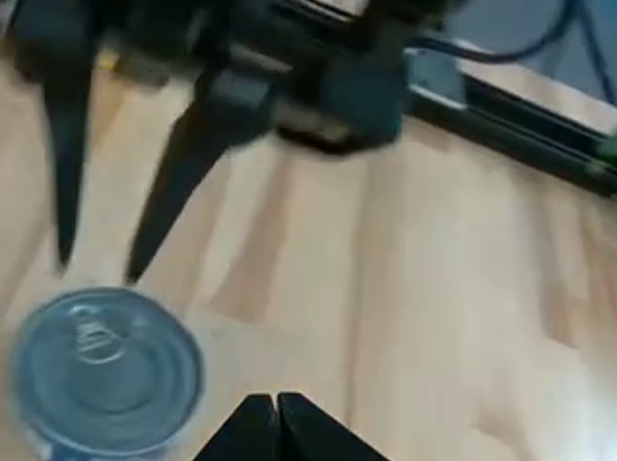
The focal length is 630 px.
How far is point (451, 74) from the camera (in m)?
0.557
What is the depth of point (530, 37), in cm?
299.4
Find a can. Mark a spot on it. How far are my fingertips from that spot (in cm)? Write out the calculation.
Where the fingertips would meet: at (289, 426), depth ≈ 10.9 cm
Can: at (107, 370), depth ≈ 26.2 cm
Forward = object depth − fingertip depth = 26.2 − 10.9 = 15.3 cm
Right of the fingertips ≈ -6.0 cm
Down from the fingertips ≈ 0.3 cm
Total distance = √(forward² + right² + down²) = √(15.3² + (-6.0)² + 0.3²) = 16.4 cm
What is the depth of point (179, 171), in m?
0.226
